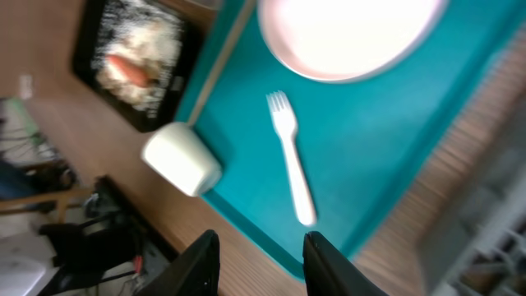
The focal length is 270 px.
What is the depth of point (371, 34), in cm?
27.1
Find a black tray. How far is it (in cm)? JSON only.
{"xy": [146, 124], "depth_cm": 41.6}
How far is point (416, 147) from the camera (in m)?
0.259
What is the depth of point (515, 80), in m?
0.224
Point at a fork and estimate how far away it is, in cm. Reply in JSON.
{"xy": [282, 113], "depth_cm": 32.2}
